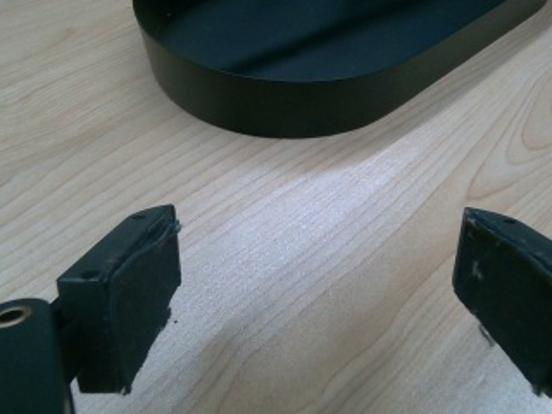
Input: I want to know how far point (207, 394) is from the camera.
Output: about 111 millimeters
Input: whether point (213, 99) is farther from the viewer than point (216, 42)
Return a boolean.
Output: false
Input: Depth reading at point (23, 106)?
Output: about 182 millimeters
Input: Estimate the camera's range to point (354, 244).
Output: about 140 millimeters
Input: Tell me how far into the scene point (214, 368) sits, measured from the camera.
Output: about 115 millimeters
Input: Estimate how far from the lens point (492, 118) is.
Output: about 179 millimeters
